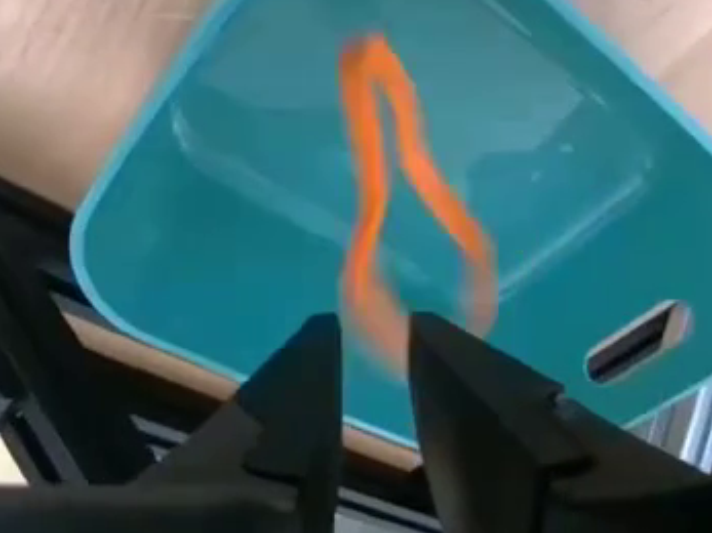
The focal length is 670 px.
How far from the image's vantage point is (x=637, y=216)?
0.201 meters

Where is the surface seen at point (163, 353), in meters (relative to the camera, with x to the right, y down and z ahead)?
(-0.070, 0.031, 0.238)

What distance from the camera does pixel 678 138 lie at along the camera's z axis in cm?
18.1

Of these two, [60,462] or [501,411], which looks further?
[60,462]

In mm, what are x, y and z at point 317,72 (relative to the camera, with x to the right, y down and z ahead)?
(-10, -50, 167)

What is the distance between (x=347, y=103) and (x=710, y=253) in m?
0.103

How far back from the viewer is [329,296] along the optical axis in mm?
194

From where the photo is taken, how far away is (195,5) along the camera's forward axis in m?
0.153

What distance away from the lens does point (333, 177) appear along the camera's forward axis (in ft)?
0.623

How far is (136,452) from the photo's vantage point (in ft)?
0.519

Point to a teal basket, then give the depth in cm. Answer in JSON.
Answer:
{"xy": [468, 208], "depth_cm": 20.4}

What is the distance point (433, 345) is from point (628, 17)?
0.122m

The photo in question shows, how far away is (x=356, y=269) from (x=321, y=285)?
1.8 cm

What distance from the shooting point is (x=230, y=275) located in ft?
0.560

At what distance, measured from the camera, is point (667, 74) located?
0.183 meters

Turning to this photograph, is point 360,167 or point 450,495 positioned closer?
point 450,495

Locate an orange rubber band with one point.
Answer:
(394,183)

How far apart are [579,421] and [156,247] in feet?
0.368
